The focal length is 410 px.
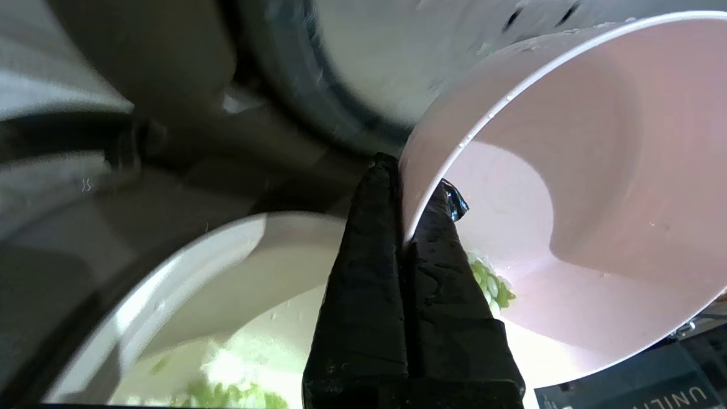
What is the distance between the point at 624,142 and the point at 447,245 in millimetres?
102

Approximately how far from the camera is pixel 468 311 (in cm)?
8.2

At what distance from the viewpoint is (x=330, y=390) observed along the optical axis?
0.067 m

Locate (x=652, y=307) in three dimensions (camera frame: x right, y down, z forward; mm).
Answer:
(109, 39, 153)

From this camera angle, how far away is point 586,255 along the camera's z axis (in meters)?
0.170

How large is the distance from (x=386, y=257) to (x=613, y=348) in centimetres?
12.0

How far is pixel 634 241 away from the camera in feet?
0.524

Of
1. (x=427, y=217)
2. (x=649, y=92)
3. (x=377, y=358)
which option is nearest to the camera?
(x=377, y=358)

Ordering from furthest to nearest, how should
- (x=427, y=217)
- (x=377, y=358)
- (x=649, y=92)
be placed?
(x=649, y=92)
(x=427, y=217)
(x=377, y=358)

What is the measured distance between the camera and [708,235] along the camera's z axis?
0.472ft

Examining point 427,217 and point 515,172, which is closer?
point 427,217

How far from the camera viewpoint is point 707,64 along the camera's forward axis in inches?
4.69

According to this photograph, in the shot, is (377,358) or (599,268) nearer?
(377,358)

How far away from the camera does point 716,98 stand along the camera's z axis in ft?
0.417

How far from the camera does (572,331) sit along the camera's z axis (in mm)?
163

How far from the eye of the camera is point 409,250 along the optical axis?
0.100 meters

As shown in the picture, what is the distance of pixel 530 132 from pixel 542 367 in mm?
93

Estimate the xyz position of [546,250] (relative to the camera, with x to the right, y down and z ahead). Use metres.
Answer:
(0.079, 0.020, 0.176)

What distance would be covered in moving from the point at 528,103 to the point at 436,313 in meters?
0.096

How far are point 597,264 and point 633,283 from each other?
1.4cm

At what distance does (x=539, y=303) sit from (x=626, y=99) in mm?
85

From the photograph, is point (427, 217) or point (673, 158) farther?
point (673, 158)

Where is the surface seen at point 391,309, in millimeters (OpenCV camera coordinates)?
(6, 21, 80)
